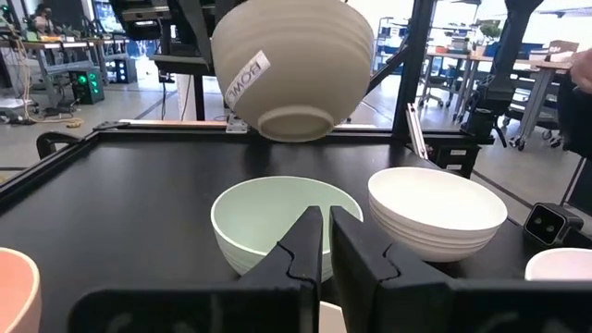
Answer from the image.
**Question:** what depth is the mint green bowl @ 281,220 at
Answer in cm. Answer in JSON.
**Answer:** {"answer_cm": 36.3}

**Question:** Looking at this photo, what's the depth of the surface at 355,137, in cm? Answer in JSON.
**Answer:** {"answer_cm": 77.5}

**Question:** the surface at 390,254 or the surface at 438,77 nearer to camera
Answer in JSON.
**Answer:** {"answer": "surface at 390,254"}

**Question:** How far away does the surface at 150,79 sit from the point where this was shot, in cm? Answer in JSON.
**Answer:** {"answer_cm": 573.8}

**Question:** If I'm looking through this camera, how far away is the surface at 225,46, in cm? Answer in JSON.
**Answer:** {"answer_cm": 22.0}

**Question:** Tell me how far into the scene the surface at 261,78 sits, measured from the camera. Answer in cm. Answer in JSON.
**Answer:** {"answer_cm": 21.5}

